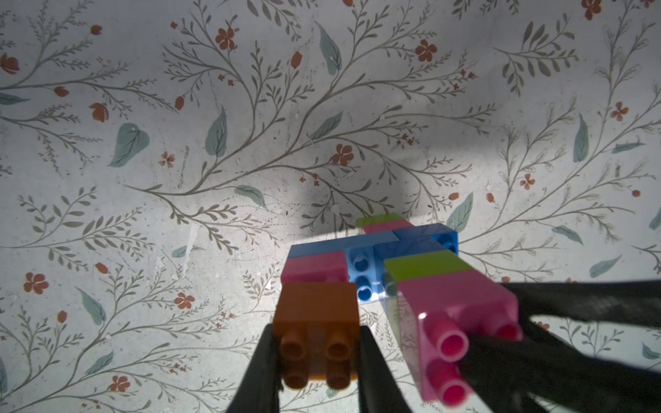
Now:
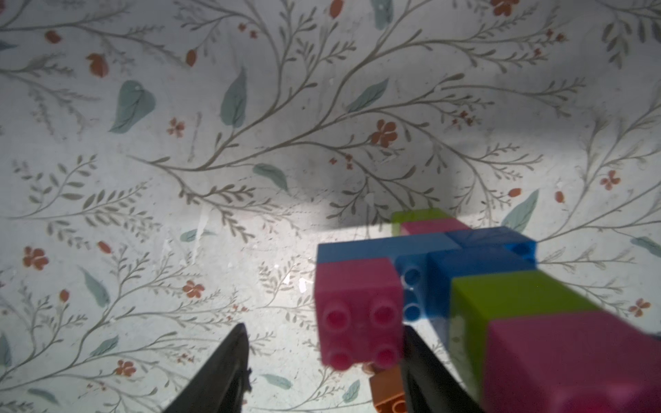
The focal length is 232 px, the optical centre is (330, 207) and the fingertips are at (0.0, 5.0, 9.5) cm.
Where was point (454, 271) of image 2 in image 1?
[388, 256]
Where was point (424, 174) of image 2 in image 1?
[379, 185]
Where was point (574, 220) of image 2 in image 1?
[505, 216]
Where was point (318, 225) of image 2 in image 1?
[294, 234]
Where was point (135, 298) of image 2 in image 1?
[130, 314]
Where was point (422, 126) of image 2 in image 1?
[373, 147]
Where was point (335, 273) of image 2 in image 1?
[297, 266]
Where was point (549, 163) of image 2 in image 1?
[478, 171]
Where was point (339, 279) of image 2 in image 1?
[299, 269]
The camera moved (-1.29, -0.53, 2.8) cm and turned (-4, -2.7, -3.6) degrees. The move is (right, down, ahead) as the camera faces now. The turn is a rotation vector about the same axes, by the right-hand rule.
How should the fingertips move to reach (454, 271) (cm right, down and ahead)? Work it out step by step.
In image 1: (388, 256)
Lens distortion: small
With the camera's turn undone = (388, 256) rotated by (4, 2.7, 3.6) degrees = (396, 244)
Shift in x = 396 - 454 = -58 px
Pixels from centre = 396 - 330 = 66 px
Depth = (focal length * move right - pixels from centre * move ahead) / shift = (232 * (-1.29) - 66 * 2.8) / (-58) = (-299.28 - 184.8) / (-58) = -484.08 / (-58) = 8.3 cm
Right of the camera = (x - centre x) * depth / focal length = (454 - 330) * 8.3 / 232 = 4.4 cm
Down from the camera = (y - centre y) * depth / focal length = (271 - 207) * 8.3 / 232 = 2.3 cm
From the fingertips = (right, down, depth) - fingertips = (4.4, 2.3, 8.3) - (0.0, 5.0, 9.5) = (4.4, -2.7, -1.2) cm
Would the fingertips close on that exact spot? no
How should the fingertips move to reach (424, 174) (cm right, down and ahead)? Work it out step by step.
In image 1: (379, 185)
Lens distortion: small
With the camera's turn undone = (379, 185) rotated by (4, 2.7, 3.6) degrees = (393, 172)
Shift in x = 393 - 424 = -31 px
Pixels from centre = 393 - 330 = 63 px
Depth = (focal length * move right - pixels from centre * move ahead) / shift = (232 * (-1.29) - 63 * 2.8) / (-31) = (-299.28 - 176.4) / (-31) = -475.68 / (-31) = 15.3 cm
Right of the camera ~ 6.2 cm
Down from the camera ~ -2.0 cm
From the fingertips = (right, down, depth) - fingertips = (6.2, -2.0, 15.3) - (0.0, 5.0, 9.5) = (6.2, -7.0, 5.8) cm
Would the fingertips close on that exact spot? no
